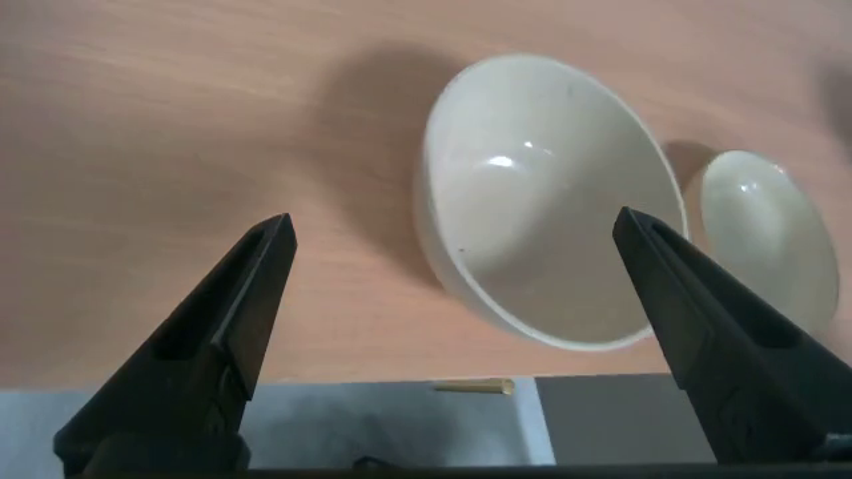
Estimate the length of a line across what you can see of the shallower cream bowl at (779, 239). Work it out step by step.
Real size: about 13.6 cm
Edge pixels: (697, 173), (839, 287)
Size in the image = sqrt((839 - 697)^2 + (287 - 173)^2) = 182 px
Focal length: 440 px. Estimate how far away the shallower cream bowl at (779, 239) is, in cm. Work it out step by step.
Distance = focal length * real size / size in the image = 440 * 13.6 / 182 = 32.9 cm
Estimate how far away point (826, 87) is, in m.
0.502
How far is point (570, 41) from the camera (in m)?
0.329
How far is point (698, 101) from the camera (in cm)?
37.3
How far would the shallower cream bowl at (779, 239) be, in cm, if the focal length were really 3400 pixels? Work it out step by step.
Distance = focal length * real size / size in the image = 3400 * 13.6 / 182 = 254.1 cm
